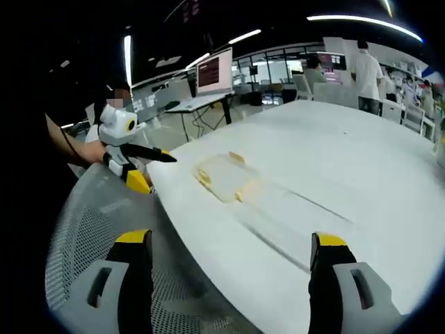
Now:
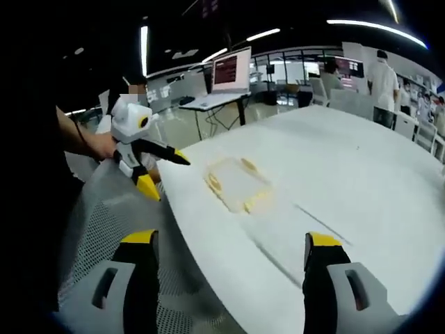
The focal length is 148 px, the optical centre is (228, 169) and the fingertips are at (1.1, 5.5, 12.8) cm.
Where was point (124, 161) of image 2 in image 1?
[114, 160]
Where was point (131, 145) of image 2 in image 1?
[119, 148]
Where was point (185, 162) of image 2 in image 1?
[173, 159]
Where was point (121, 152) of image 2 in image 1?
[110, 153]
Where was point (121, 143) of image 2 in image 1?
[110, 146]
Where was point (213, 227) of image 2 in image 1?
[205, 219]
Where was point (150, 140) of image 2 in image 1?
[137, 144]
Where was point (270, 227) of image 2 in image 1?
[264, 213]
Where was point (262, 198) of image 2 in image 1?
[252, 186]
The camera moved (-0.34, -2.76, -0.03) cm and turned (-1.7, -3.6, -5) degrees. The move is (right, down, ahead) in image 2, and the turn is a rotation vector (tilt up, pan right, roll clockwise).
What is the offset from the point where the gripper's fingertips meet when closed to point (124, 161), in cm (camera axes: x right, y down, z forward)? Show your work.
In image 1: (114, 160)
Lens distortion: too large to triangulate
Depth by eye ≈ 20.9 cm
Right of the camera ≈ -17.8 cm
Down from the camera ≈ -1.3 cm
Offset = (right, down, depth) − fingertips = (-17.8, -1.3, 20.9) − (1.1, 5.5, 12.8) = (-18.9, -6.8, 8.1) cm
Between the fingers? no
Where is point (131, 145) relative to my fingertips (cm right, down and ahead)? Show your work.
In image 1: (119, 148)
Lens distortion: too large to triangulate
Depth by eye ≈ 23.8 cm
Right of the camera ≈ -18.8 cm
Down from the camera ≈ -4.7 cm
Offset = (right, down, depth) − fingertips = (-18.8, -4.7, 23.8) − (1.1, 5.5, 12.8) = (-19.9, -10.2, 11.0) cm
Between the fingers? no
